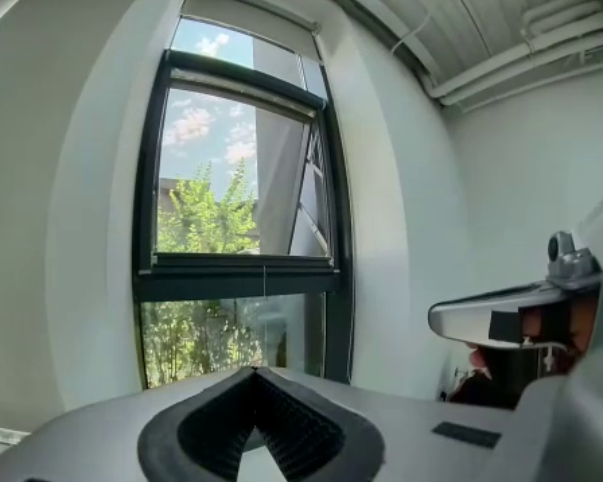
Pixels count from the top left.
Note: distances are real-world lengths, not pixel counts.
Input: Between point (171, 333) and point (290, 226), how far is it?
Output: Approximately 72.8cm.
Input: Please identify which of point (92, 158) and point (171, 333) is nearest the camera.
Output: That would be point (92, 158).
Input: How much more remote from the camera is point (290, 226) than point (168, 343)?
Output: 50.2cm more distance.
Input: 60cm — is point (343, 202) closer than that to the camera? Write 1 for yes and 0 for no.
Output: 0
Input: Would you say point (308, 317) sits under 50cm away from the camera? Write 1 for yes and 0 for no.
Output: 0
Input: Tell me the distance between the camera and point (337, 167).
Output: 89.0cm or so.
